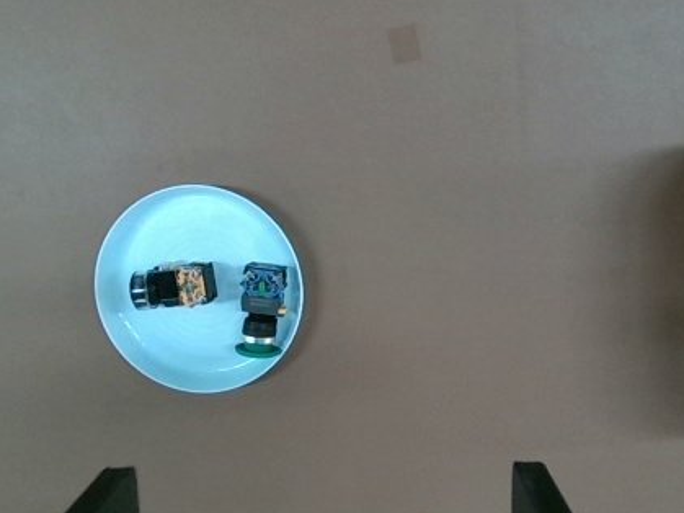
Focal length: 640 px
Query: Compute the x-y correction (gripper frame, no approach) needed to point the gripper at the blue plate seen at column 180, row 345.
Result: Left: 161 mm / down: 71 mm.
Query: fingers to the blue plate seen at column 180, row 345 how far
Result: 439 mm.
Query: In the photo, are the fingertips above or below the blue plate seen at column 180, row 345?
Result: Below.
